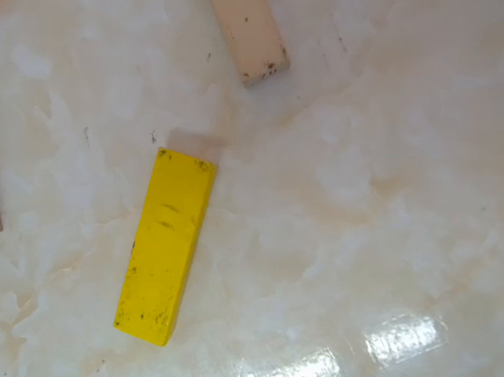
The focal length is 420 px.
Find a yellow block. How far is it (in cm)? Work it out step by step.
Location: (182, 175)
Edges: (141, 338), (188, 156)
Size in pixels = √((188 − 141)² + (338 − 156)²) = 188 px
True size ≈ 9.0 cm
Distance from the camera = focal length × true size / size in pixels = 420 × 9.0 / 188 = 20.1 cm
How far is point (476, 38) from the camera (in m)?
0.196
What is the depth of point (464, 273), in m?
0.201
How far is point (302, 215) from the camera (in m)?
0.212
